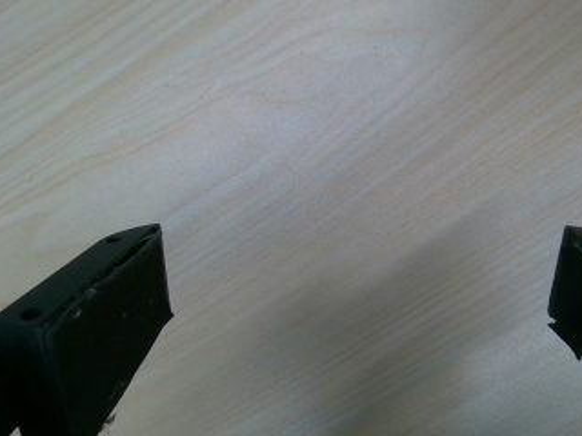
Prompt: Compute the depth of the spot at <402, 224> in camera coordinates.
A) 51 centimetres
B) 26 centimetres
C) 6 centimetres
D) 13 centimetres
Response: D)

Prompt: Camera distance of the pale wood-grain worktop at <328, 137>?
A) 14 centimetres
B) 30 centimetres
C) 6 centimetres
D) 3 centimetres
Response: A)

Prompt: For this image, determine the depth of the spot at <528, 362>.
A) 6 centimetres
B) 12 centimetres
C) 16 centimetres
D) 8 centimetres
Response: B)

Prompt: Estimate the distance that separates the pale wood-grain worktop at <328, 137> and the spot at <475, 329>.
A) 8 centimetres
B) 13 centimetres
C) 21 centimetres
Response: A)

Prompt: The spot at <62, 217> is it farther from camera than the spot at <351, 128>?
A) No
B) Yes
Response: B)

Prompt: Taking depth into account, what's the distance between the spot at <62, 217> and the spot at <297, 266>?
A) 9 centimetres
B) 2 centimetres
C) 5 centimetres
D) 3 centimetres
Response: A)

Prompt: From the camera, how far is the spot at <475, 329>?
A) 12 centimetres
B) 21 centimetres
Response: A)

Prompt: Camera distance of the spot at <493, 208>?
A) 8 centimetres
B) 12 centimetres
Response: B)

